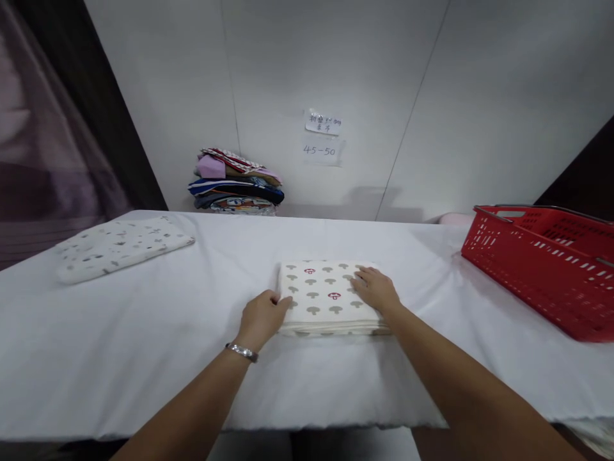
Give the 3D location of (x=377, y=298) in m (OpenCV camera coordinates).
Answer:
(0.158, 0.200, 0.430)

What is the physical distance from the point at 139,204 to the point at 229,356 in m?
1.710

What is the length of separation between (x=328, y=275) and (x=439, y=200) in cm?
152.2

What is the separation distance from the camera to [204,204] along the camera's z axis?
1056mm

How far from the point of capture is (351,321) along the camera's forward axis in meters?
0.401

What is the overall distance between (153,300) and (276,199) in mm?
774

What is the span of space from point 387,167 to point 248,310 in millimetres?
1449

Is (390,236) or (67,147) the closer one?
(390,236)

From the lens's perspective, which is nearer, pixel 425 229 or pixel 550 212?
pixel 550 212

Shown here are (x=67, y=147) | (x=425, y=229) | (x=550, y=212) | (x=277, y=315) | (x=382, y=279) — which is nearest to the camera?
(x=277, y=315)

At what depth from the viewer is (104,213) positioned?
52.62 inches

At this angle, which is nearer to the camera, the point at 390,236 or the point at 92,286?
the point at 92,286

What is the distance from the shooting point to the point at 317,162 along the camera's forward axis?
1.298 m

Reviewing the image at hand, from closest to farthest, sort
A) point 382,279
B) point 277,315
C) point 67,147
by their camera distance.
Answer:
point 277,315
point 382,279
point 67,147

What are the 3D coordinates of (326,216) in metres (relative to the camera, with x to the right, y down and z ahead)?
(0.159, -0.147, 1.540)

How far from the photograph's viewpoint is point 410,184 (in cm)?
145.8

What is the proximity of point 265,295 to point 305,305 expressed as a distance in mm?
98

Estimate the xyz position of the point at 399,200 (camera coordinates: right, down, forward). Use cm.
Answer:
(73.9, -31.5, 154.0)

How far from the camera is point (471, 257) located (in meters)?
0.663

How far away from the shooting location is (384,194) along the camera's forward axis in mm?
1509

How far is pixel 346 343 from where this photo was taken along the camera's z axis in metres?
0.385

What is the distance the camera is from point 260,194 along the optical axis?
1058 mm

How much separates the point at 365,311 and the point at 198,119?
1.340 metres
